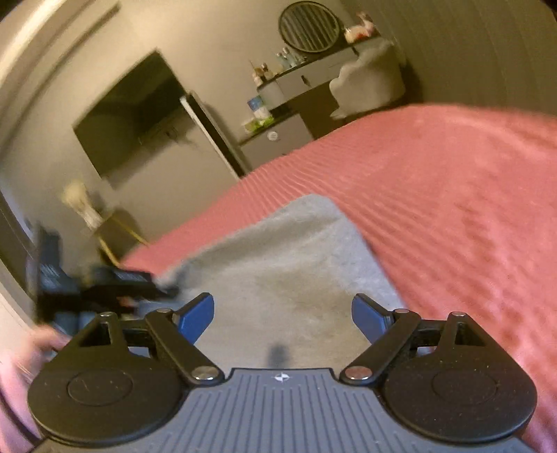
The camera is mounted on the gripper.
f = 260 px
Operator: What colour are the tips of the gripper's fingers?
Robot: The fingertips are blue.
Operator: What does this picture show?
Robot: A tilted view of a bedroom shows a grey cloth lying on a reddish-pink bed in front of a gripper, with a dark screen on the wall and a vanity with a round mirror in the background.
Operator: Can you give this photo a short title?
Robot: Robot gripper over a bedroom bed
Operator: In this picture, how far from the camera is the wall television at 129,115?
Robot: ~1543 mm.
